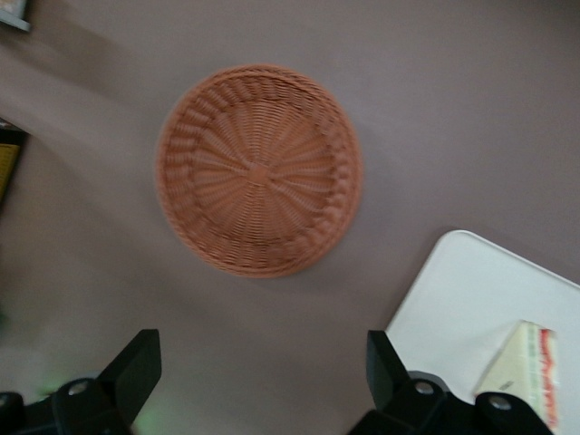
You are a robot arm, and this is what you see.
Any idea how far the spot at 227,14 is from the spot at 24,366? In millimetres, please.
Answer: roughly 710 millimetres
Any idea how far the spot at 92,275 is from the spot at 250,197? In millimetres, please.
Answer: roughly 315 millimetres
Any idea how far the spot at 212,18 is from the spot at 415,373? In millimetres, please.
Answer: roughly 620 millimetres
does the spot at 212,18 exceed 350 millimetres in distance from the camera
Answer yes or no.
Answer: yes
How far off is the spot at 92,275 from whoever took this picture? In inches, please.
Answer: roughly 24 inches
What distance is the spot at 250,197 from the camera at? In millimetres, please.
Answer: roughly 534 millimetres
